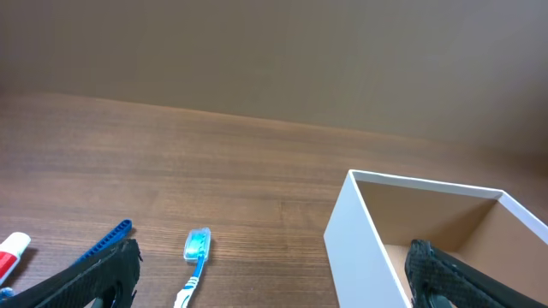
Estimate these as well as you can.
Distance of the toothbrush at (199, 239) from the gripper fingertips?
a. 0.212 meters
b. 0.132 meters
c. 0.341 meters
a. 0.212 meters
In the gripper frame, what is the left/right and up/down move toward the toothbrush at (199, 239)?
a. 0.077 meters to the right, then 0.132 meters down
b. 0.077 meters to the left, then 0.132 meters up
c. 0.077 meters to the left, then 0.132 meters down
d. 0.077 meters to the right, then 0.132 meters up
c. 0.077 meters to the left, then 0.132 meters down
